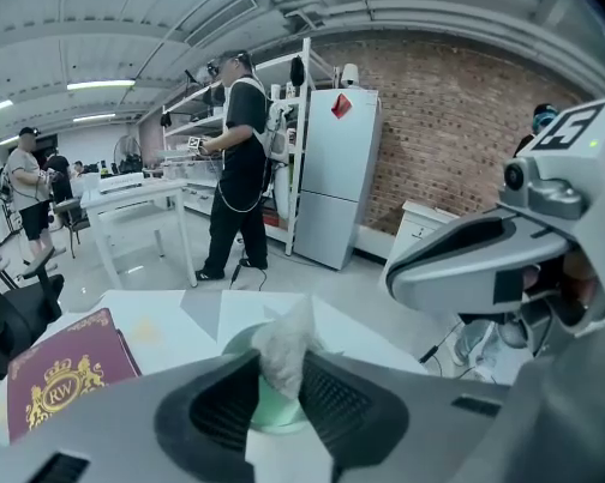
distance from camera to the spot at (366, 271)?
a) 15.36 metres
b) 1.84 metres
c) 7.58 metres
d) 3.74 metres
Answer: b)
distance from camera to the fridge at pixel (340, 170)?
a) 0.92 metres
b) 1.40 metres
Answer: b)
distance from camera to the spot at (372, 176)?
a) 0.37 metres
b) 0.80 metres
c) 3.73 metres
d) 1.73 metres
Answer: d)
distance from camera to the spot at (220, 281)?
a) 0.70 metres
b) 0.37 metres
c) 0.20 metres
d) 1.34 metres
Answer: d)
distance from camera to the spot at (312, 182)?
a) 1.54 metres
b) 2.16 metres
Answer: a)
distance from camera to the spot at (120, 191)?
a) 0.68 metres
b) 0.29 metres
c) 0.18 metres
d) 0.44 metres
Answer: a)
